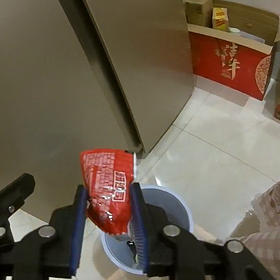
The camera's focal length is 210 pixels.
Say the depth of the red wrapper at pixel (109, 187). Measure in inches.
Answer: ~4.5 inches.
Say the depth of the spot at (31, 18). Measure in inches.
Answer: ~12.4 inches.
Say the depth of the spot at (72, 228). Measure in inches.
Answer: ~3.0 inches.
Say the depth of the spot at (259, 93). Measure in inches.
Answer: ~37.2 inches.
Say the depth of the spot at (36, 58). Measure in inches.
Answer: ~14.5 inches.
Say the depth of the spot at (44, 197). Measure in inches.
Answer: ~22.1 inches.
